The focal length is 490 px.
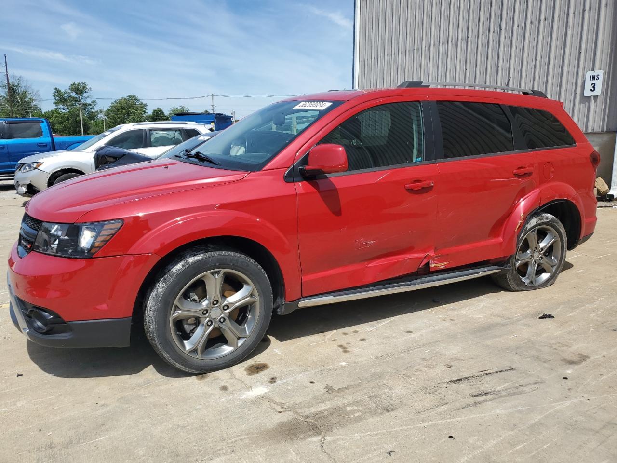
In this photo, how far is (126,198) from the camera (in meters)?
2.84

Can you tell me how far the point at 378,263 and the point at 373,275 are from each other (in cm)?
10

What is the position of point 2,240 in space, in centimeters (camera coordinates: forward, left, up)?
(662, 410, -13)

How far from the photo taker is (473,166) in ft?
12.8

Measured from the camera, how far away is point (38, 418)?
2.65m

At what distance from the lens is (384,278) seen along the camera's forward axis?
3609mm

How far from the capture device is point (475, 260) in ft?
13.3

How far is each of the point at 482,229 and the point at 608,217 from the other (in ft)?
17.6

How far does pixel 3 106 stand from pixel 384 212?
8949cm

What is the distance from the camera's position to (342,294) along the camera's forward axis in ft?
11.2

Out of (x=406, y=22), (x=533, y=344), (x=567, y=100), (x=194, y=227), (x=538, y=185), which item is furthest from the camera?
(x=406, y=22)

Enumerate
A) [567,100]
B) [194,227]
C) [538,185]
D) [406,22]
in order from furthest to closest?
[406,22] > [567,100] > [538,185] > [194,227]

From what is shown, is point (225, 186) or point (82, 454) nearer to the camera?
point (82, 454)

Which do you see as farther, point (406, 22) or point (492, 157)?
point (406, 22)

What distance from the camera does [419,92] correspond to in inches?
152

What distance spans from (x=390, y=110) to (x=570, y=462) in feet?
8.21

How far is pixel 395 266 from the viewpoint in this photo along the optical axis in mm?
3639

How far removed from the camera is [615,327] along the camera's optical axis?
3.76m

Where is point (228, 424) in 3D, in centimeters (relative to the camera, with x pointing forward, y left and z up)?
(258, 42, -101)

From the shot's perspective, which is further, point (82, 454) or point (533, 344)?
point (533, 344)

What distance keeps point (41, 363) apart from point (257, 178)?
73.9 inches

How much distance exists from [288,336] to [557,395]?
5.88 ft

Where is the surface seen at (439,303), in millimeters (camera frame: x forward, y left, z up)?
(4324, -1149, -631)
